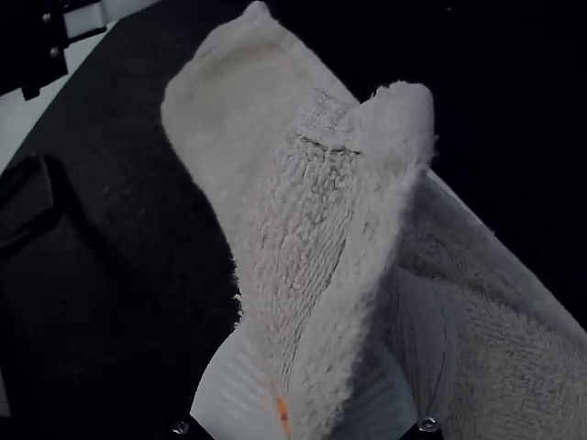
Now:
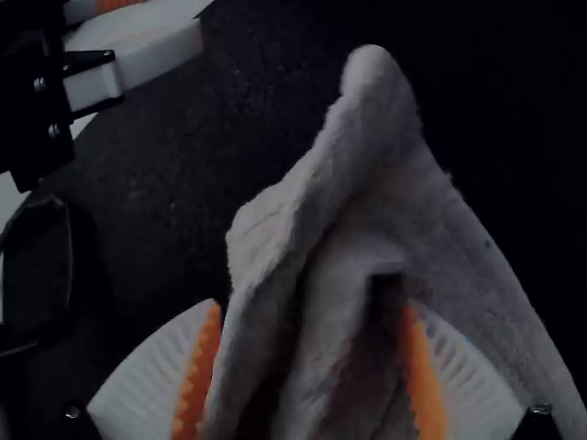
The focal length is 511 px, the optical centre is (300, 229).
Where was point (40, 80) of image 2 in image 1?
[48, 14]
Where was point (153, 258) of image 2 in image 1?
[112, 164]
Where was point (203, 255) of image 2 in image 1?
[148, 147]
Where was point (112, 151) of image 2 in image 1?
[75, 111]
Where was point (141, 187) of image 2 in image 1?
[100, 124]
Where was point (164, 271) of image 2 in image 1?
[121, 169]
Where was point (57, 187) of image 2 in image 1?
[30, 152]
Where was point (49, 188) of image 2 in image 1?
[23, 156]
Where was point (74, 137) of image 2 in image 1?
[42, 114]
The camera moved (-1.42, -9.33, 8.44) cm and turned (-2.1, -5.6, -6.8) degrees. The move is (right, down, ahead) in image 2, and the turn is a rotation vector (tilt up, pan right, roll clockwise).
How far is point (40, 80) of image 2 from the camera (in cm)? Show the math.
Match in image 1: (48, 14)
Lens distortion: too large to triangulate
Estimated depth ≈ 15.2 cm
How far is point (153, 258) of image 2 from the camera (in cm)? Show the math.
Match in image 1: (112, 164)
Lens distortion: too large to triangulate
Estimated depth ≈ 28.1 cm
